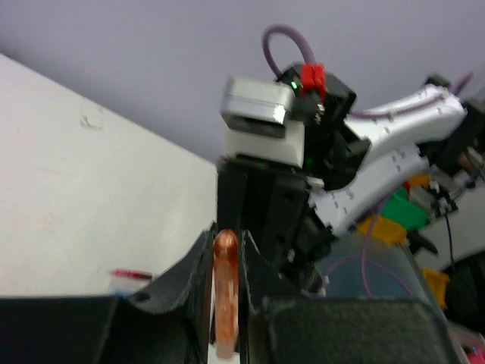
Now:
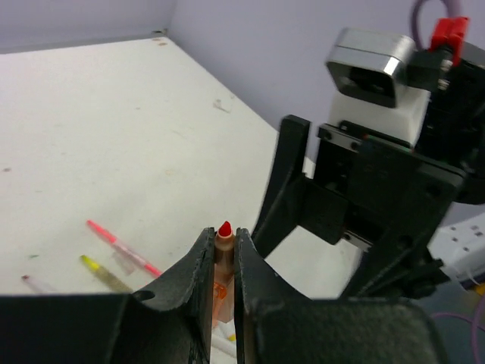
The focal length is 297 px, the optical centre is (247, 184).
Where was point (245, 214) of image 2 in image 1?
[152, 239]
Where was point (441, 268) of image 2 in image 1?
[331, 230]
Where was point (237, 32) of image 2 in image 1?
[86, 37]
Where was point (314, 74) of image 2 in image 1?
[183, 73]
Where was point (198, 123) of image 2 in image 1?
[69, 151]
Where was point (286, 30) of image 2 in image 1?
[142, 31]
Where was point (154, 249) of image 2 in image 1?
hidden
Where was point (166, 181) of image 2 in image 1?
[49, 232]
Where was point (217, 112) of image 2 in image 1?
[87, 132]
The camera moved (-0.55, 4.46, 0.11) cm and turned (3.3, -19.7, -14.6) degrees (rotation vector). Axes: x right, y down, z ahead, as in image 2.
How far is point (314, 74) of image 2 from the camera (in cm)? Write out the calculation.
Same point in image 1: (183, 73)
Lens distortion: small
Without the rotation = (183, 73) rotated by (-3.3, 19.7, 14.6) degrees = (313, 93)
Shift in y = 93 - 74 = 19 px
Pixels from centre = 93 - 184 = -91 px
Depth = (focal length · move down - pixels from centre · move ahead) / shift = (297 · 4.46 - (-91) · 0.11) / 19 = (1324.62 - (-10.01)) / 19 = 1334.63 / 19 = 70.2 cm
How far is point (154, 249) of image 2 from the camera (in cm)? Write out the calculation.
Same point in image 1: hidden, so can't triangulate
Depth by eye ≈ 40.1 cm
